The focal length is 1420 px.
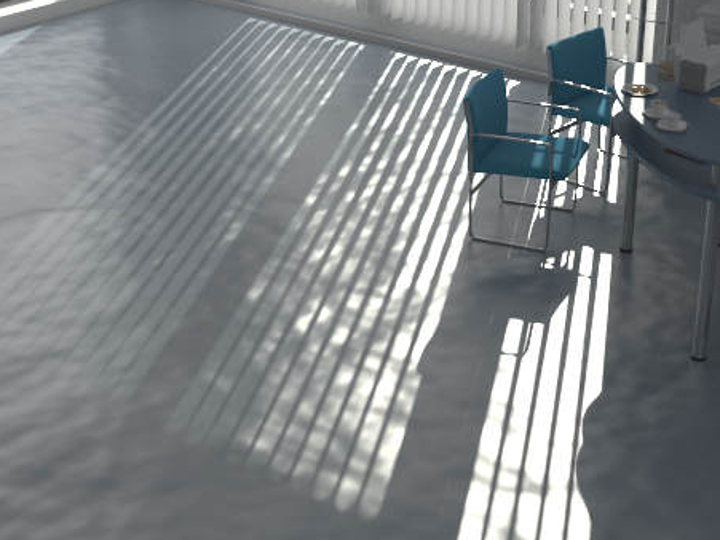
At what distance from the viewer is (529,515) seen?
479cm

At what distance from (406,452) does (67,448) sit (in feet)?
3.96

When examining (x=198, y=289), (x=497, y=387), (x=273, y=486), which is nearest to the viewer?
(x=273, y=486)

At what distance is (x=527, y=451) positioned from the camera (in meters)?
5.13

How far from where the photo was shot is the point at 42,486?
16.4 ft

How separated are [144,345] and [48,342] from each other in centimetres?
39

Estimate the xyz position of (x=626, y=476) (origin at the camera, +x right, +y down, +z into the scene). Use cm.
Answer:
(95, 74, 497)

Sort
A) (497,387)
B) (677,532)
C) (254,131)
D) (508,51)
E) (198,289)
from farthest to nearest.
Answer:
1. (508,51)
2. (254,131)
3. (198,289)
4. (497,387)
5. (677,532)

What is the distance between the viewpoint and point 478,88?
6.69 metres

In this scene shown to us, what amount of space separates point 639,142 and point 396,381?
1425 millimetres

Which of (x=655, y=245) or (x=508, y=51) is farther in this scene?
(x=508, y=51)

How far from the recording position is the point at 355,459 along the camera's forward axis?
5.12 m

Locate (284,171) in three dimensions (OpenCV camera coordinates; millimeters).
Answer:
(-390, -520, 7574)

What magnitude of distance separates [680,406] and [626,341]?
0.54 meters

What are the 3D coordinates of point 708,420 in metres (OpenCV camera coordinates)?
(1.32, 0.58, 5.29)

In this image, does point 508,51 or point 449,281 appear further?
point 508,51

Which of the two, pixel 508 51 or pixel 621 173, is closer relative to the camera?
pixel 621 173

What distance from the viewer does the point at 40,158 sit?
7747mm

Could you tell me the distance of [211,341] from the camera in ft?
19.4

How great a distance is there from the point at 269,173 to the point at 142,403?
2326mm

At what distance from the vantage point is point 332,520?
15.7 feet

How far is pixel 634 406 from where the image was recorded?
212 inches

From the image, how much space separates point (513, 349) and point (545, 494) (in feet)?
3.40
